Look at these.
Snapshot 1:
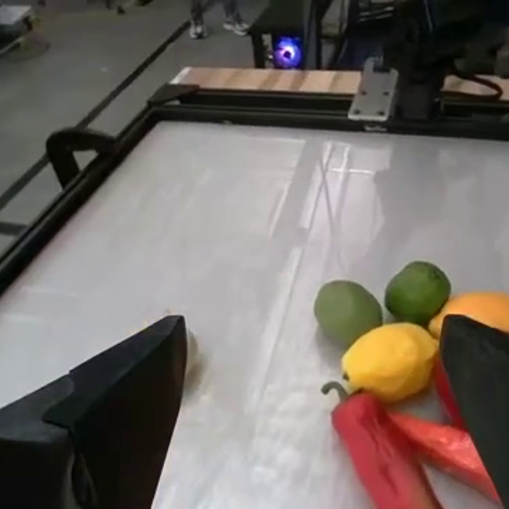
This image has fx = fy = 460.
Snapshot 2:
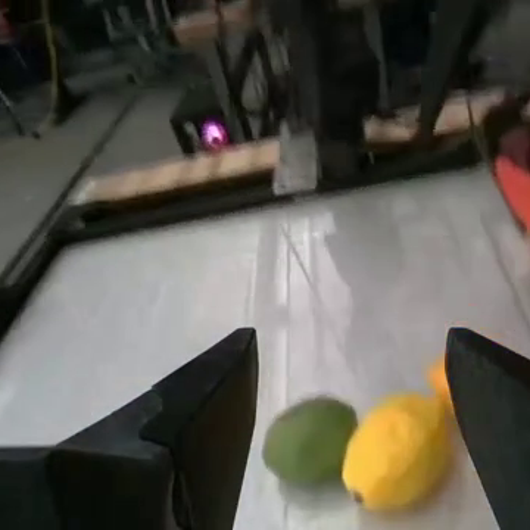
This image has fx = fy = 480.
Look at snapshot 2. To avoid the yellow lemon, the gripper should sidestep left.
